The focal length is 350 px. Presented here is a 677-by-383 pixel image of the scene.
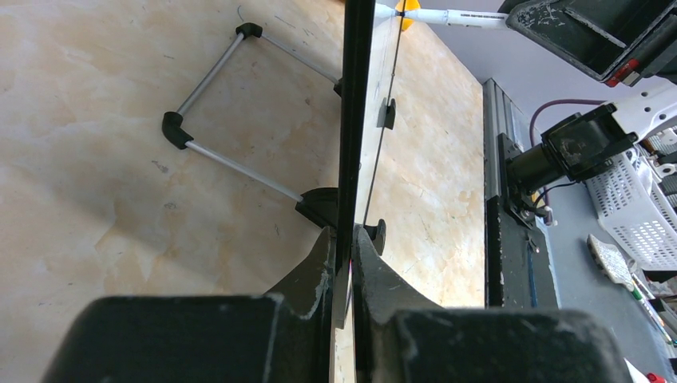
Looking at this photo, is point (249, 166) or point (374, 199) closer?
point (249, 166)

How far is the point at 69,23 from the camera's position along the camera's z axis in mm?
209

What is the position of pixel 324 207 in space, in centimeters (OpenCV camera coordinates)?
(-1.4, 1.1, 24.9)

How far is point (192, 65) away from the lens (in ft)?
0.836

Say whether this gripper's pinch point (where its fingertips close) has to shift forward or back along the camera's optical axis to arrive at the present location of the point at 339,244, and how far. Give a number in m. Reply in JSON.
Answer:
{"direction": "back", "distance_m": 0.032}

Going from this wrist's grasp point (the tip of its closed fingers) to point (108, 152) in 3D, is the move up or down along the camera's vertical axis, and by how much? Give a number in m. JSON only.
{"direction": "up", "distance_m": 0.041}

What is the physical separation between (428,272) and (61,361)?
1.018 feet

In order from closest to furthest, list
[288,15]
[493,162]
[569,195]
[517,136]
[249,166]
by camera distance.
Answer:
1. [249,166]
2. [288,15]
3. [493,162]
4. [517,136]
5. [569,195]

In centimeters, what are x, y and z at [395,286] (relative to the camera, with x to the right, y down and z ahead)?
(1.3, 2.4, 8.7)

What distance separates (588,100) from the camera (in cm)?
72.1

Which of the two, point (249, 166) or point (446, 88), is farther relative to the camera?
point (446, 88)

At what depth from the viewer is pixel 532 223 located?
505 mm

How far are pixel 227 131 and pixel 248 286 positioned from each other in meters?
0.112

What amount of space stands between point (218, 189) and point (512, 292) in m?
0.339

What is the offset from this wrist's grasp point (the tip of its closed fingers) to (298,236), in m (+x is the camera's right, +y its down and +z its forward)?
(-0.033, 0.013, 0.096)

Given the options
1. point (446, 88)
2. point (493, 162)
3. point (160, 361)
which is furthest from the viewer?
point (446, 88)

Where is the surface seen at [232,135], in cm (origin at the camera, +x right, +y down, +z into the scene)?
(-8.1, -4.1, 24.9)

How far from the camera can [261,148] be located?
10.25 inches

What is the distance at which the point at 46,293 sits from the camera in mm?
147

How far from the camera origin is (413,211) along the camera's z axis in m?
0.347

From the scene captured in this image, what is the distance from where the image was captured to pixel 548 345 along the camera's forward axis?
1.26 inches

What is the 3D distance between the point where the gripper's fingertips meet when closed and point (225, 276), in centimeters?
9.1

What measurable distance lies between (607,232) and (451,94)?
0.553 m

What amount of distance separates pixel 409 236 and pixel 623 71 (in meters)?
0.202

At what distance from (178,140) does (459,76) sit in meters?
0.573

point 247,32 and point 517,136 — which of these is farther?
point 517,136

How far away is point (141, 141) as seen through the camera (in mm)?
204
